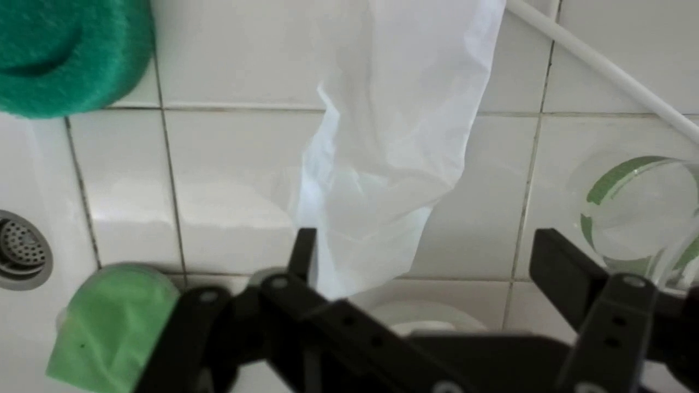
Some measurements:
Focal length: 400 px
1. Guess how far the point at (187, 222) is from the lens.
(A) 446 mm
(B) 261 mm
(B) 261 mm
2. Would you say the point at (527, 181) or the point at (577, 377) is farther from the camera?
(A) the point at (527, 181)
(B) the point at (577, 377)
(A) the point at (527, 181)
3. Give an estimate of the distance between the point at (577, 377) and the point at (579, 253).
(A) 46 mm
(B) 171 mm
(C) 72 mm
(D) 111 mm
(C) 72 mm
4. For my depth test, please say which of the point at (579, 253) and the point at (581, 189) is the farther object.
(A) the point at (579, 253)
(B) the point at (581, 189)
(B) the point at (581, 189)
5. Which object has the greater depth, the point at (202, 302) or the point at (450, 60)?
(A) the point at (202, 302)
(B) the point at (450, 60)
(B) the point at (450, 60)
